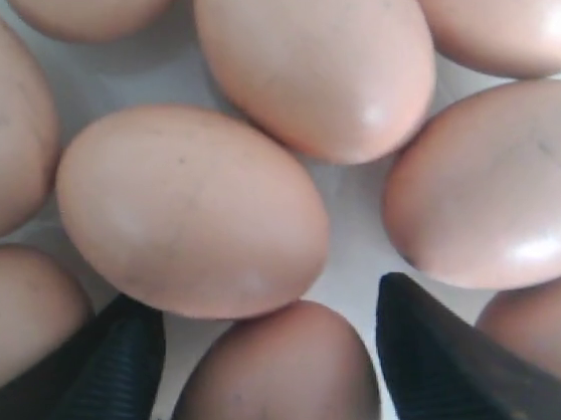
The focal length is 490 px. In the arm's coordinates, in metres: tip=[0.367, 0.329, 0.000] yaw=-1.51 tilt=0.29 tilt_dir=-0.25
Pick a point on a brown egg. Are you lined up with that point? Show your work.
Brown egg: pixel (317, 46)
Going straight down, the gripper lands at: (269, 314)
Error right in the picture ≈ 0.004 m
Error up in the picture ≈ 0.060 m
Picture right, in the arm's axes = (cos(yaw), sin(yaw)) = (cos(-1.51), sin(-1.51)) = (0.061, -0.998)
Picture up, in the arm's axes = (-sin(yaw), cos(yaw)) = (0.998, 0.061)
Move = error right · picture right + error up · picture up = 0.004 · (0.061, -0.998) + 0.060 · (0.998, 0.061) = (0.060, 0.000) m
New position = tip + move = (0.367, 0.329) + (0.060, 0.000) = (0.427, 0.329) m
Distance to move = √(0.060² + 0.000²) = 0.060 m
Lined up (within 0.02 m)? 0.060 ≥ 0.02, so no
